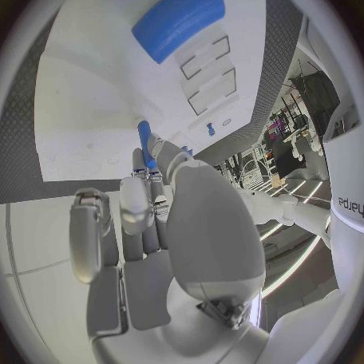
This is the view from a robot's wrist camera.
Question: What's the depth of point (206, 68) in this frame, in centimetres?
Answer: 9.4 centimetres

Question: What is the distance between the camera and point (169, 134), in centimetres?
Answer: 20.8 centimetres

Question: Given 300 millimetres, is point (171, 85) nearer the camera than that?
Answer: Yes

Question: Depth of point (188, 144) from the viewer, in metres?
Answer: 0.271 metres

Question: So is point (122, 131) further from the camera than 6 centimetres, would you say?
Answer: Yes

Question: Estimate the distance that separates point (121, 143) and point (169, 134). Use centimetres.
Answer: 9.3 centimetres

